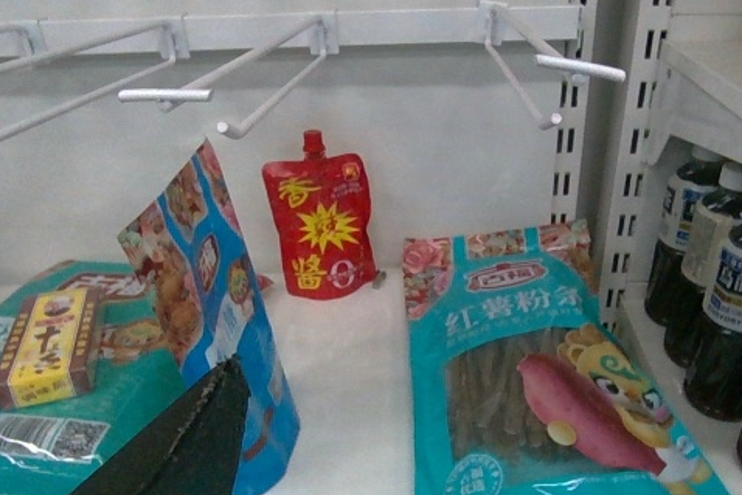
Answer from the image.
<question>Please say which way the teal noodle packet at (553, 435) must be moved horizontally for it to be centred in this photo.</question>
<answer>left</answer>
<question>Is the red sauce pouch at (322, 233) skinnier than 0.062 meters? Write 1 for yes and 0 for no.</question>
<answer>0</answer>
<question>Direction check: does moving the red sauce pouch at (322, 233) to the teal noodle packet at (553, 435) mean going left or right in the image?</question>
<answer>right</answer>
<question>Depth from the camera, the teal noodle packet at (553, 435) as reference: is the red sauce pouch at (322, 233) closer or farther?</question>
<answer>farther</answer>
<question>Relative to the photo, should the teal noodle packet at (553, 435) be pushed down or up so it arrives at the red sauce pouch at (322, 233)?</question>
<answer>up</answer>
